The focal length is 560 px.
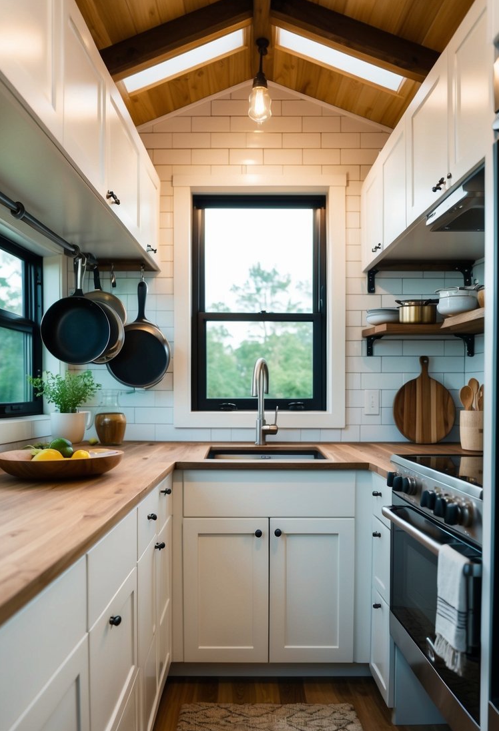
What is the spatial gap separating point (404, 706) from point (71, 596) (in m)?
1.49

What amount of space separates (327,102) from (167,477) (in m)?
2.21

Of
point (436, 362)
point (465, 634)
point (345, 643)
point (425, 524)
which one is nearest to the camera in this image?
point (465, 634)

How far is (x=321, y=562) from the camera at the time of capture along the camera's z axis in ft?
7.64

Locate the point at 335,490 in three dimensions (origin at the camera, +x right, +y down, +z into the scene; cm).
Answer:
(36, 53, 233)

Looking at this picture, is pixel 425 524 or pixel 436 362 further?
pixel 436 362

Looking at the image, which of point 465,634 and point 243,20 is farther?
point 243,20

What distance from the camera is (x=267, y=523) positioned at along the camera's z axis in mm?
2324

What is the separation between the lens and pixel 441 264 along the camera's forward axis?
2.93m

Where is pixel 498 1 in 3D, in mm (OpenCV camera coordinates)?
(539, -786, 1228)

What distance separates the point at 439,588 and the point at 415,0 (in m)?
2.16

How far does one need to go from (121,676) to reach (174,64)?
104 inches

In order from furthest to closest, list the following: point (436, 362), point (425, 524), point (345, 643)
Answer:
point (436, 362) > point (345, 643) > point (425, 524)

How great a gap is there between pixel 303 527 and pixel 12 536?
1457 millimetres

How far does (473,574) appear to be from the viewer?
50.0 inches

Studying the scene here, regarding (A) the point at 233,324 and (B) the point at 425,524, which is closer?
(B) the point at 425,524

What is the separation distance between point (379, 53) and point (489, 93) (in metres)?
1.35

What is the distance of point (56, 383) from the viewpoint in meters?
2.68

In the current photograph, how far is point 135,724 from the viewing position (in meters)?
1.56

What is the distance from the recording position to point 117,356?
2929 millimetres

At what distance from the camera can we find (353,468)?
2.32m

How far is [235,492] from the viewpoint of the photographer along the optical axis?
2329mm

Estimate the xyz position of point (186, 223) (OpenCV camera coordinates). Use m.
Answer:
(-0.34, -0.77, 3.07)
